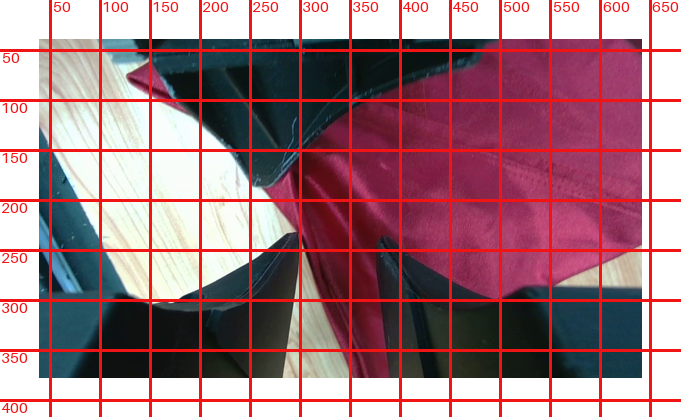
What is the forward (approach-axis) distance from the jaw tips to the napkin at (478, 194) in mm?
38 millimetres
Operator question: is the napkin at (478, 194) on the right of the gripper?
Yes
